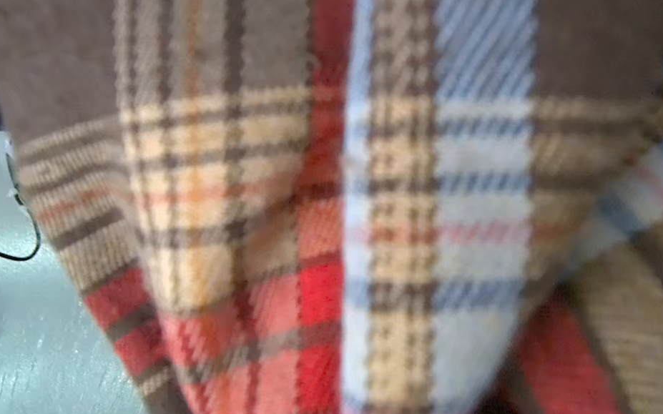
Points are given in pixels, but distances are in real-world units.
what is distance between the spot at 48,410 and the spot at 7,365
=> 2.7 in.
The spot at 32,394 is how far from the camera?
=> 20.2 in.
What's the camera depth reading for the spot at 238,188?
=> 2.2 in.
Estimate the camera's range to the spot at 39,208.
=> 2.8 in.
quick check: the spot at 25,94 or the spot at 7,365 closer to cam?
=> The spot at 25,94.
